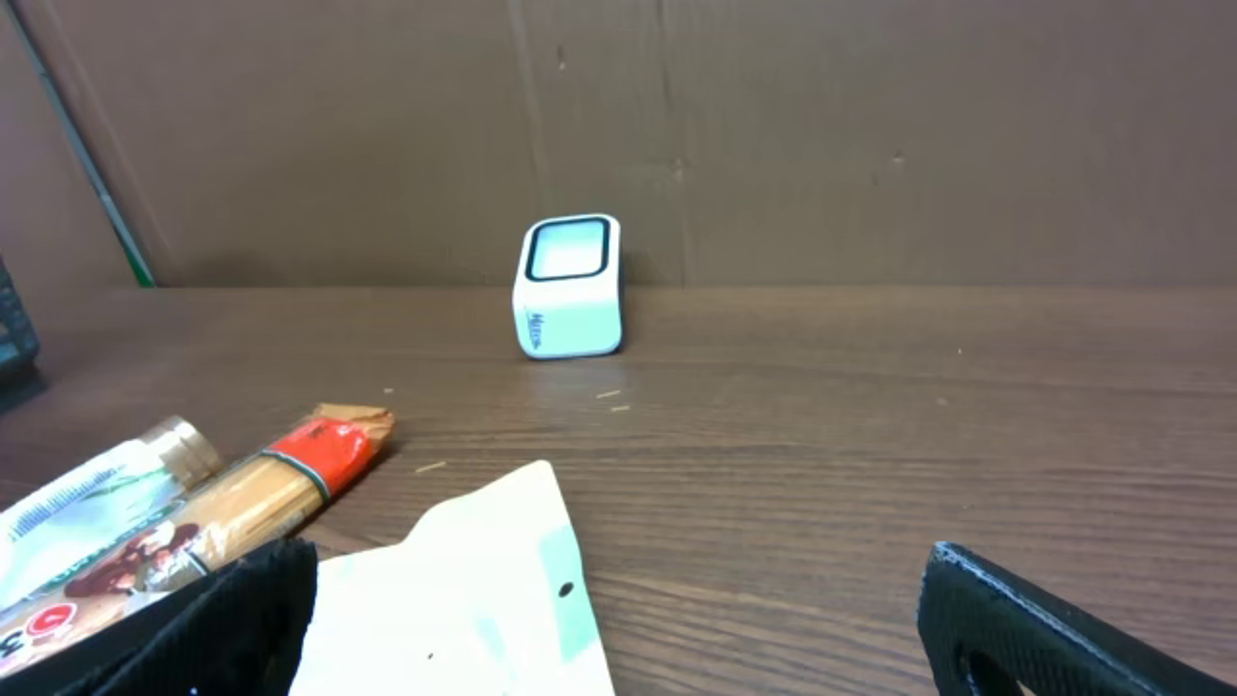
[request] When a scanner sweeps this picture from top to bottom, does it reach the white cube-shaped scanner earlier than the package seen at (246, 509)?
[reply] Yes
[request] Putting the white cube-shaped scanner and the package in a lunchbox without changing their sideways order in the image, on which side does the white cube-shaped scanner end up: left or right?
[reply] Right
[request] In photo terms, if a rope tied to the package is pulled rightwards, does the package move toward the centre or away from the centre?
[reply] Toward the centre
[request] When painting this scene from back to front, would the package be painted after the white cube-shaped scanner?
[reply] Yes
[request] If each object's y is its pixel distance from the top edge of the image, which is farther from zero, the package or the white cube-shaped scanner?
[reply] The package
